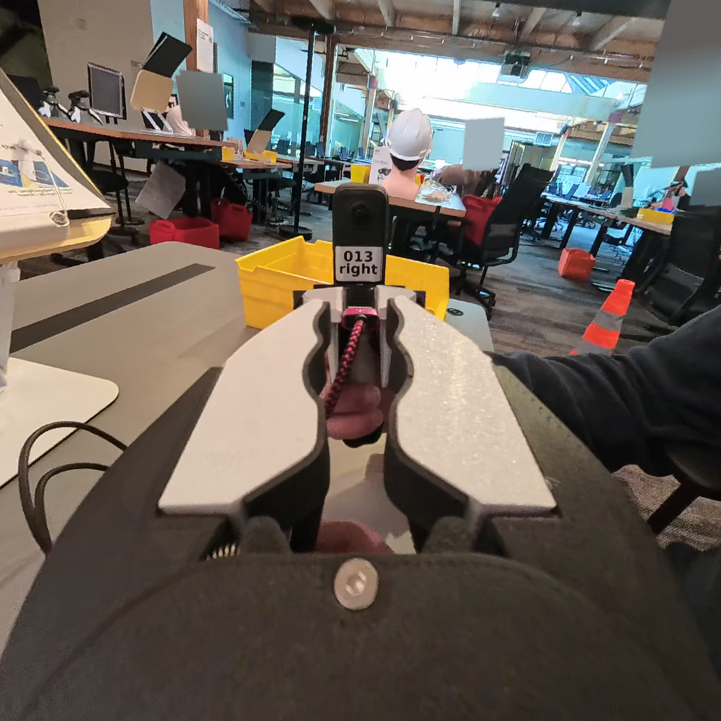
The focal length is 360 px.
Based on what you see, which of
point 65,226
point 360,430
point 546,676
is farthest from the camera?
point 65,226

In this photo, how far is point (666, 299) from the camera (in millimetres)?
2147

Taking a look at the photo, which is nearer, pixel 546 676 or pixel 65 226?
pixel 546 676

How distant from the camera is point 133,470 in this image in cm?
7.0

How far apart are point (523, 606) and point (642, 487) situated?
1756mm

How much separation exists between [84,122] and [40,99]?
30.4cm

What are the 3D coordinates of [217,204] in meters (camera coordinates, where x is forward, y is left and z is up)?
(3.304, 1.349, 1.499)

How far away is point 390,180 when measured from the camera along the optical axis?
1.695m

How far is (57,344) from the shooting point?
437 millimetres

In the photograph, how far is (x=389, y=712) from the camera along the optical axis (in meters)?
0.042

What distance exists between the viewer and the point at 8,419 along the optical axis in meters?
0.327

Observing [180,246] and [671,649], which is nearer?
[671,649]

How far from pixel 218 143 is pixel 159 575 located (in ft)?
10.346

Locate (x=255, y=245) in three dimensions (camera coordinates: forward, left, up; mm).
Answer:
(3417, 1019, 1134)

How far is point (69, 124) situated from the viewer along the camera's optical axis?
1804mm

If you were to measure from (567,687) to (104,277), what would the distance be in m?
0.766

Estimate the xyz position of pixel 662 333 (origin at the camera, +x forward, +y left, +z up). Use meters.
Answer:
(2.936, -2.429, 0.249)

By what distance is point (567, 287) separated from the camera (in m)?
3.813

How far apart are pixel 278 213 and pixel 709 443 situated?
509.3 centimetres

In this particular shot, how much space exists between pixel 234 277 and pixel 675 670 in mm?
760

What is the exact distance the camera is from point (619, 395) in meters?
0.346

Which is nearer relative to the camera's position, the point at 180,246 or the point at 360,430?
the point at 360,430

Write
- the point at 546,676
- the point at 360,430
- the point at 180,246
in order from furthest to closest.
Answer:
the point at 180,246
the point at 360,430
the point at 546,676
